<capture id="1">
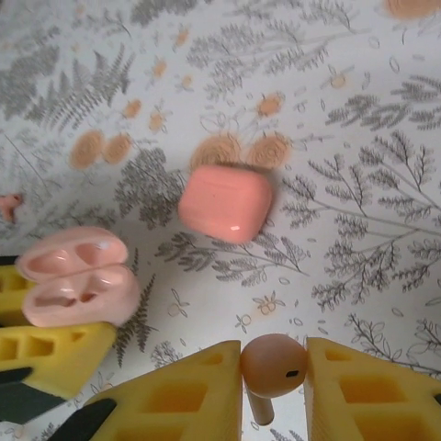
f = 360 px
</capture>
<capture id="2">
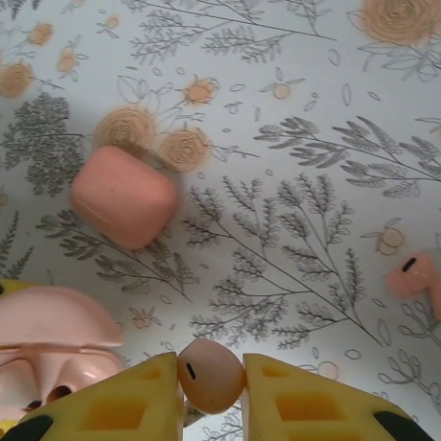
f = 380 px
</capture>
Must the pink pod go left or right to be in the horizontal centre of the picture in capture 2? Right
